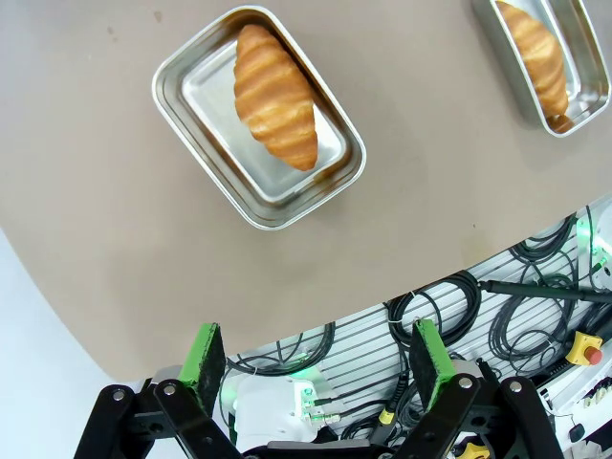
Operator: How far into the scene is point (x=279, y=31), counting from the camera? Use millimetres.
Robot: Its depth is about 257 mm.
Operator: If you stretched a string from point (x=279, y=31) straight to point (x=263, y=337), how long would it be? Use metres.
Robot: Around 0.360 m, point to point.
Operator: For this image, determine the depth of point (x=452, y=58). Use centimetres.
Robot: I'd say 30.2 cm.
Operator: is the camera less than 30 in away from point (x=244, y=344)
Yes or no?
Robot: yes
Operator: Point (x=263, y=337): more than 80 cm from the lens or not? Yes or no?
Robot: no
